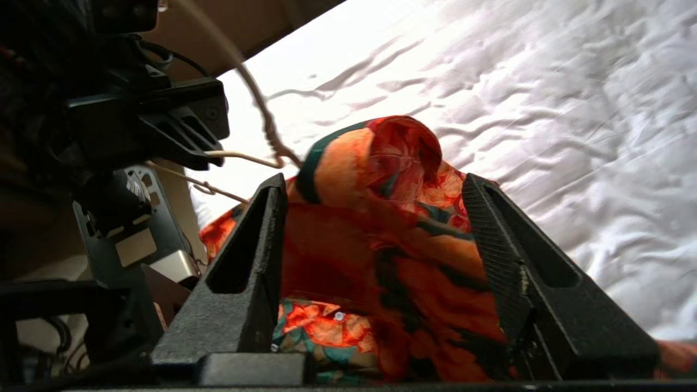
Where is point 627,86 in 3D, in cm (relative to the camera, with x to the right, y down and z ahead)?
(43.1, -17.0, 54.5)

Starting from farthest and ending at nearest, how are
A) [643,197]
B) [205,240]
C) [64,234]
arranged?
[64,234]
[205,240]
[643,197]

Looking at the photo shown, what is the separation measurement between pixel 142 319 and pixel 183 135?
0.192m

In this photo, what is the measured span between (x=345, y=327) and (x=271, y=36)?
1.524 metres

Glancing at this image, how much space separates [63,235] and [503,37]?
186.4 centimetres

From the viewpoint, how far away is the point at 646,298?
0.441 m

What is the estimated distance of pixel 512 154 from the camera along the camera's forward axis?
1.816 feet

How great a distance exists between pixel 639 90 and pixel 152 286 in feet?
2.366

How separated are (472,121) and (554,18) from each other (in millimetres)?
243

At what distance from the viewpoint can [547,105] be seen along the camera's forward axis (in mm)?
565

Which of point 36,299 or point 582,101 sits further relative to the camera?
point 582,101

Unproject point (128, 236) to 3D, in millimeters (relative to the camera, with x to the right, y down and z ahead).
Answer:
(-402, 72, 635)

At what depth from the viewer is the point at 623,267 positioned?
461mm

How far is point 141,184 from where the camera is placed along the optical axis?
2.192 ft

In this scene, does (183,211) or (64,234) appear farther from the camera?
(64,234)

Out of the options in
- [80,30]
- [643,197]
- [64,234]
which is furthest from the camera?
[64,234]

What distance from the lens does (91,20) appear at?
0.245 meters

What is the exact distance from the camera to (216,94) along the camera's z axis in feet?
0.978

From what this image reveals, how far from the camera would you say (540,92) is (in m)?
0.576

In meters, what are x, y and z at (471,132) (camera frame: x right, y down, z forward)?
(0.200, -0.106, 0.584)

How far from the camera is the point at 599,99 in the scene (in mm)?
549

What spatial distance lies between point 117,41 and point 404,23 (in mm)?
561

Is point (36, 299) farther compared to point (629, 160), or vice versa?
point (629, 160)
